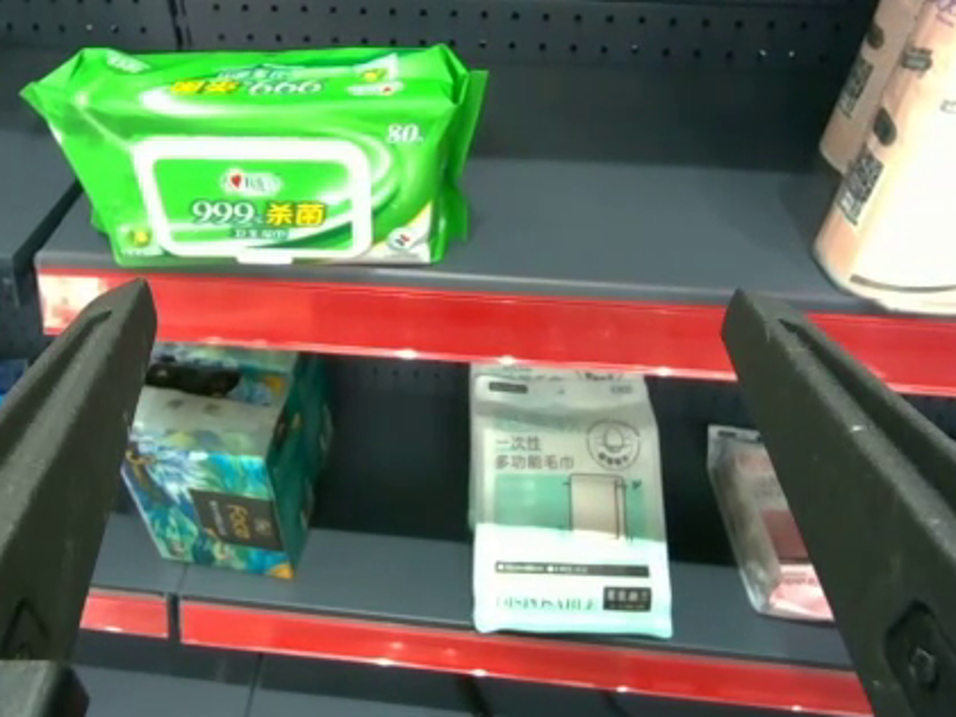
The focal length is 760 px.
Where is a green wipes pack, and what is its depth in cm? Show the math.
Location: (256, 158)
Endpoints: (69, 157), (465, 154)
Size in pixels = √((465 − 69)² + (157 − 154)²) = 396 px
Actual size ≈ 19.3 cm
Distance = focal length × actual size / size in pixels = 760 × 19.3 / 396 = 37.0 cm
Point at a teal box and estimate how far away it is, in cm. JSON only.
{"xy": [231, 424], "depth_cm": 58.0}
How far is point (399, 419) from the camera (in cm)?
83.9
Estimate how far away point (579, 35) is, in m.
0.579
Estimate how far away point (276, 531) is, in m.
0.629
